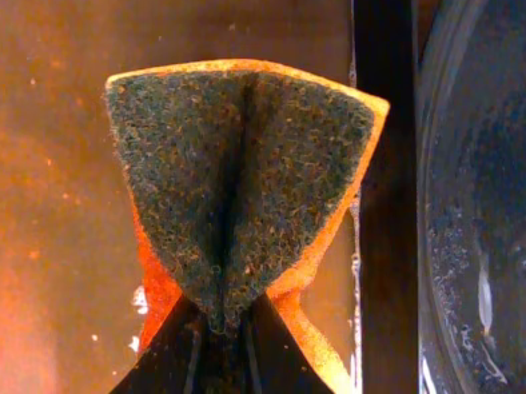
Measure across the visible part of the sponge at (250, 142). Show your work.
True size ≈ 4.7 cm
Edge pixels: (242, 60), (266, 291)
Size in pixels = √((266 - 242)² + (291 - 60)²) = 232 px
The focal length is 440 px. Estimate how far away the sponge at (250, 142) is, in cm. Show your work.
Distance from the camera = focal length · true size / size in pixels = 440 · 4.7 / 232 = 8.9 cm
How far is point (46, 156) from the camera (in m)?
0.159
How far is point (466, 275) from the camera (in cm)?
15.7
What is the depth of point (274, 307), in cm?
8.5
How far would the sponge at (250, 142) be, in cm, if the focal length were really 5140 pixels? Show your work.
Distance from the camera = focal length · true size / size in pixels = 5140 · 4.7 / 232 = 104.1 cm
